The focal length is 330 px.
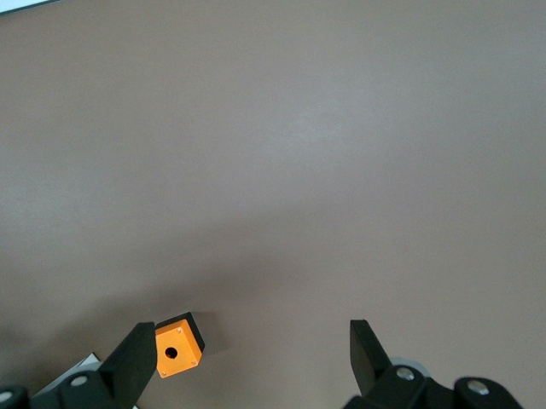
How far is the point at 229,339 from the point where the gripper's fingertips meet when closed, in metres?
0.516

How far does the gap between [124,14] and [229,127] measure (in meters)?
0.264

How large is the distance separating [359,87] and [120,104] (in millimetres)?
423

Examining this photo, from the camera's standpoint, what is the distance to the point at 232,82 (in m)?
0.576

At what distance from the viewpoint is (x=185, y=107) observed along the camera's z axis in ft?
1.912

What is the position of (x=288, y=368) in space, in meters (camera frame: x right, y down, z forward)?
(0.026, 0.317, 0.639)

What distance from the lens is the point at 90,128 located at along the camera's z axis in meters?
0.590

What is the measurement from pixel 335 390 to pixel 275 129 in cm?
51.6

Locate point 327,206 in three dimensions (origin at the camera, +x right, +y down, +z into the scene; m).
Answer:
(0.094, 0.001, 0.600)

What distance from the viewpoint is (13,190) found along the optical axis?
23.80 inches

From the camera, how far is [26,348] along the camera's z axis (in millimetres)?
640

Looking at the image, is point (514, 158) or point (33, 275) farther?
point (33, 275)

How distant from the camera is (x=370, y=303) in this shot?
2.035 feet

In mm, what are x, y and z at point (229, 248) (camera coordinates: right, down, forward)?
(-84, 79, 612)

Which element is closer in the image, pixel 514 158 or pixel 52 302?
pixel 514 158

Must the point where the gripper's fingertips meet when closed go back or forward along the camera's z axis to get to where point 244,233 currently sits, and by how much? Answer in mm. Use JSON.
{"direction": "forward", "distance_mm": 445}

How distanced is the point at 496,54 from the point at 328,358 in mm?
625

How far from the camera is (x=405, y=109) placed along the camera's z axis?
577 mm

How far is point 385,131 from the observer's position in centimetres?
58.2

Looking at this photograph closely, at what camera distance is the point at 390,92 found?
574mm

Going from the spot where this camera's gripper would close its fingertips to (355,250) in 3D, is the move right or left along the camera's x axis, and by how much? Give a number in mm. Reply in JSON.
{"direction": "right", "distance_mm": 159}

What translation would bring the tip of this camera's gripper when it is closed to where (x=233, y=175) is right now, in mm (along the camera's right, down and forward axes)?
(-65, -115, 432)

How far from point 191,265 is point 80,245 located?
21.2cm

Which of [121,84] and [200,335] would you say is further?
[200,335]

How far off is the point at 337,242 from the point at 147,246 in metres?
0.353
